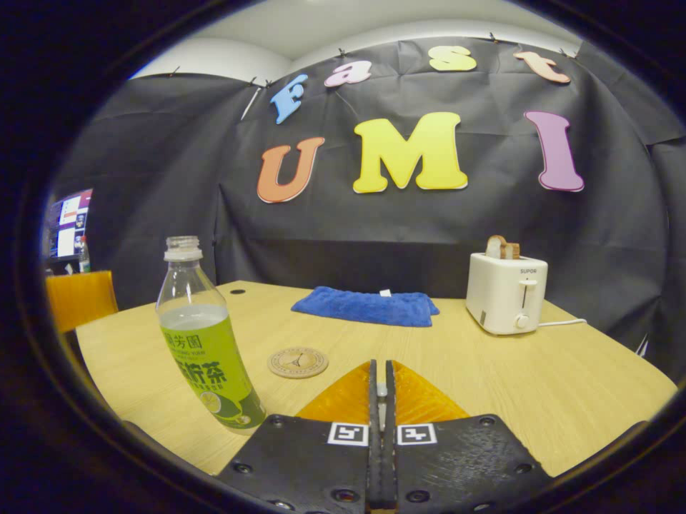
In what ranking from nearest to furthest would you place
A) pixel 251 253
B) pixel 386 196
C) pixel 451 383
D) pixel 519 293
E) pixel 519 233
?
pixel 451 383 → pixel 519 293 → pixel 519 233 → pixel 386 196 → pixel 251 253

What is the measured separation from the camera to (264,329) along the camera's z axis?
42.4 cm

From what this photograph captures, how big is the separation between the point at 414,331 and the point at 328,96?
3.565 feet

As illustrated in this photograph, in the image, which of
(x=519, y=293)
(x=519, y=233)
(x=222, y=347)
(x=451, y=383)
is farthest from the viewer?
(x=519, y=233)

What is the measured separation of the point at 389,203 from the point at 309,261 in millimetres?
356

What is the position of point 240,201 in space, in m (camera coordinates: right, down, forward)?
(-0.480, -0.283, 0.942)

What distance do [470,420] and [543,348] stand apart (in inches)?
14.09

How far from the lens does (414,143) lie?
61.1 cm

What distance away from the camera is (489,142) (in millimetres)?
481

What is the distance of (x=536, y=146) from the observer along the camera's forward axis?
1.276ft

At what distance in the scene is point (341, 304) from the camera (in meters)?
0.558

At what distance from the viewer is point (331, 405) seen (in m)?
0.086

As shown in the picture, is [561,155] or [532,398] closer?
[532,398]

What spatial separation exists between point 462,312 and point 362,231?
398 mm

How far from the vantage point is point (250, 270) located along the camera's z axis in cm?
95.0

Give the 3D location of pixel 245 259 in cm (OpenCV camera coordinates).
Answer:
(-44.4, 1.0, 96.1)

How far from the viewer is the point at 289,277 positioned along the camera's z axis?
0.842 meters

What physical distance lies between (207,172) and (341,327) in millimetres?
1098

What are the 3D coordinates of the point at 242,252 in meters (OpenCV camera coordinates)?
(-0.462, -0.026, 0.967)

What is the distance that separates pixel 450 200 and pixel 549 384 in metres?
0.561

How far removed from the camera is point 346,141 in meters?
0.729

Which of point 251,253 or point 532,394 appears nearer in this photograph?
point 532,394
